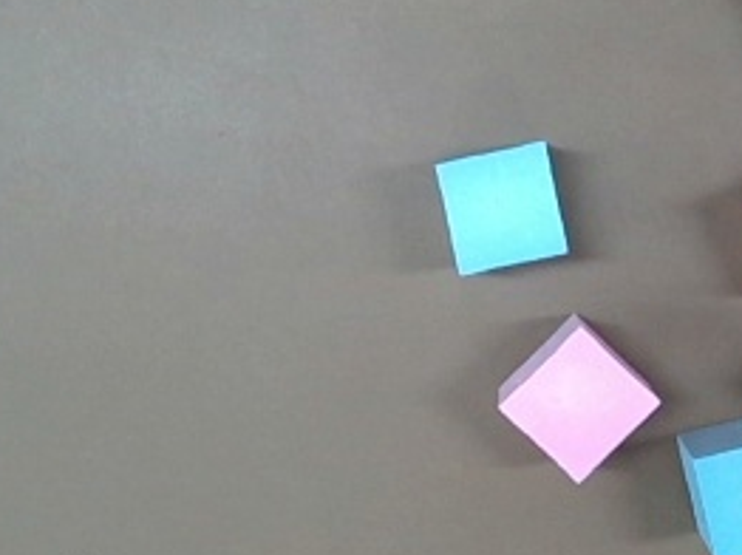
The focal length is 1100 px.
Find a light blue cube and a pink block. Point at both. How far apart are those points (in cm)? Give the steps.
Light blue cube: at (502, 210), depth ≈ 58.1 cm
Pink block: at (579, 400), depth ≈ 58.5 cm
Offset across the image ≈ 10.9 cm
Depth offset = 58.5 - 58.1 = 0.4 cm
Total distance = √(offset across the image² + depth offset²) = √(10.9² + 0.4²) = 10.9 cm
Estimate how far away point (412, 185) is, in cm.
63.8
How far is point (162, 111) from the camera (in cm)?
63.6
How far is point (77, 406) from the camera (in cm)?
64.2
